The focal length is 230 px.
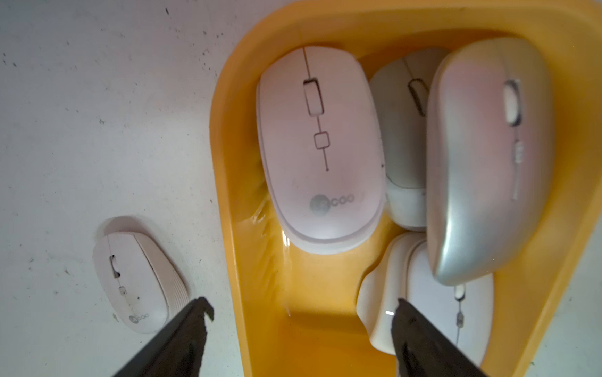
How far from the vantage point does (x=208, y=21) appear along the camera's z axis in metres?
0.14

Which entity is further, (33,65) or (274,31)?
(33,65)

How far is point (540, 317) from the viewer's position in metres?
0.12

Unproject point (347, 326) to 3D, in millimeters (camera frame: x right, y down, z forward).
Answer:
(43, 117, 217)

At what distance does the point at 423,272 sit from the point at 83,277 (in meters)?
0.30

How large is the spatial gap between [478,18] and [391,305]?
6.07 inches

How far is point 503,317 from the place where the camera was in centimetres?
13.9

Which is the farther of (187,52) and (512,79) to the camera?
(187,52)

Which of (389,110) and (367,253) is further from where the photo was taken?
(367,253)

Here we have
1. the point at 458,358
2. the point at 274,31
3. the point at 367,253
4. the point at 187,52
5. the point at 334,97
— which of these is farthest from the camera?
the point at 367,253

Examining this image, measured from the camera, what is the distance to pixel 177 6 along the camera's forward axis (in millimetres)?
139

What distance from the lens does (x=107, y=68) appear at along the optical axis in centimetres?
15.5

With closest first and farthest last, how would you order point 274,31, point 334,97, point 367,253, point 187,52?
point 274,31 → point 334,97 → point 187,52 → point 367,253

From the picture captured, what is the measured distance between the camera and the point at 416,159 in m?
0.13

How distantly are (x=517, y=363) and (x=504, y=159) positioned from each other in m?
0.12

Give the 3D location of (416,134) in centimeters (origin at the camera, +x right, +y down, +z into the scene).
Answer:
(6.2, -2.7, 12.6)

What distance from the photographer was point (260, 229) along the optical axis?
0.481 feet

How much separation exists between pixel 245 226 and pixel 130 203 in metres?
0.13

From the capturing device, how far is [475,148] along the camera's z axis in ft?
0.31

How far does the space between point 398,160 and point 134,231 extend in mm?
217

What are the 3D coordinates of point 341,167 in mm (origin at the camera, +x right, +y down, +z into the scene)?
(19, -9, 110)

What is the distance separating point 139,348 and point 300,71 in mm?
322

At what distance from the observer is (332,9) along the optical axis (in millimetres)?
82
